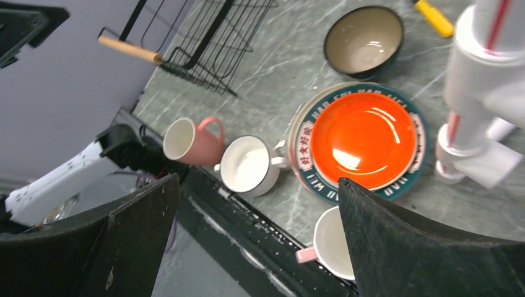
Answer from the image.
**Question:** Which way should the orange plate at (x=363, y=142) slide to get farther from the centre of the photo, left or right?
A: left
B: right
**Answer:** B

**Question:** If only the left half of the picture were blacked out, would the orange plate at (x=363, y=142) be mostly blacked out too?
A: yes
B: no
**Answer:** B

